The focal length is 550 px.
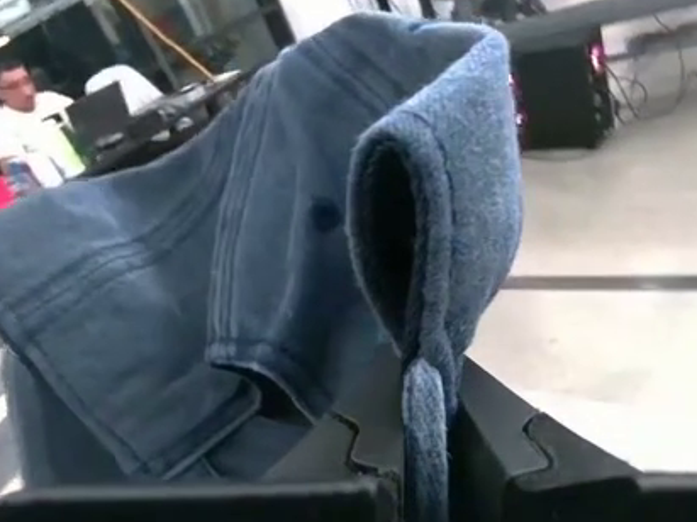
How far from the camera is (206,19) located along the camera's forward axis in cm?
422.7

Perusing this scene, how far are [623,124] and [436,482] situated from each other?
2.879m

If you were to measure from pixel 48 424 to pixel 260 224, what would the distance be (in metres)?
0.080

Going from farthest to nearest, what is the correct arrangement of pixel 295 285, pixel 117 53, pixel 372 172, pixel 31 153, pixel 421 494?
pixel 117 53
pixel 31 153
pixel 295 285
pixel 372 172
pixel 421 494

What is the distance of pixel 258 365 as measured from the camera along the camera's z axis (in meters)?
0.140

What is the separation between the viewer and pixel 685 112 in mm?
2411

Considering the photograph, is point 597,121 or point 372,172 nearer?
point 372,172

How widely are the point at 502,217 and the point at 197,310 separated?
0.314 ft

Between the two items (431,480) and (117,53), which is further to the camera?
(117,53)

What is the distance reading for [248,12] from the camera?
4458 millimetres

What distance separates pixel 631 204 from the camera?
201.0 cm

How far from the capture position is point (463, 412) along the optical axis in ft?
0.245

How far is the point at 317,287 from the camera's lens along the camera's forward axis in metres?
0.144

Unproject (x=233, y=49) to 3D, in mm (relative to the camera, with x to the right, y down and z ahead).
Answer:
(-908, -1670, 4403)

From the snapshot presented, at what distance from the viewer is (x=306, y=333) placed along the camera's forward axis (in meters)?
0.142

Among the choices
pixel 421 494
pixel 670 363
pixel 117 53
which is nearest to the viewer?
pixel 421 494

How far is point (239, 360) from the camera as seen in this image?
0.142m

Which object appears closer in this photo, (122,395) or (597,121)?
(122,395)

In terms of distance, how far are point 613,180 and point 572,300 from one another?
29.78 inches

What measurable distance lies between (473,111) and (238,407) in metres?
0.100

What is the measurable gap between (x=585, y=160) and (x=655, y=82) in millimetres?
798

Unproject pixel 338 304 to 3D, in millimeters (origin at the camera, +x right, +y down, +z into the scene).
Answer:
(-3, 11, 145)

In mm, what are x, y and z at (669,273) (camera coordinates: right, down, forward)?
(979, 39, 1630)
